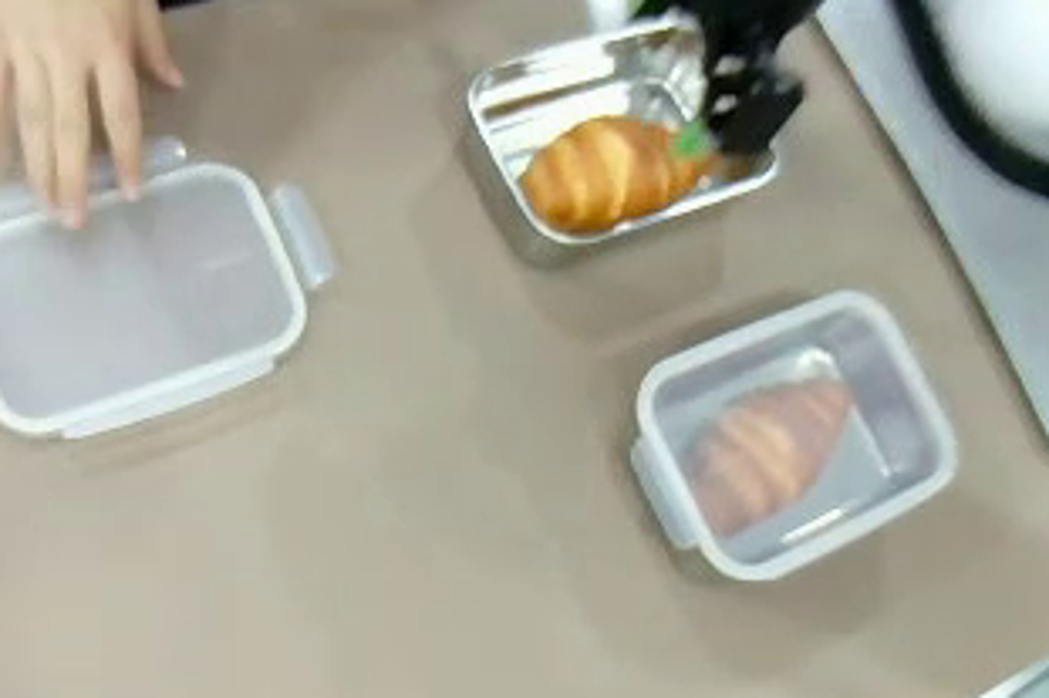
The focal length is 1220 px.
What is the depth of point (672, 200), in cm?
74.2
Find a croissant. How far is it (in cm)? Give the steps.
Location: (608, 173)
Edges: (596, 121), (633, 218)
Span in the image = √((633 − 596)² + (218 − 121)²) = 104 px
Actual span ≈ 6.4 cm
Distance from the camera = focal length × actual span / span in the image = 1220 × 6.4 / 104 = 75.1 cm
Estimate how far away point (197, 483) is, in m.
0.65
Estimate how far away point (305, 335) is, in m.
0.69
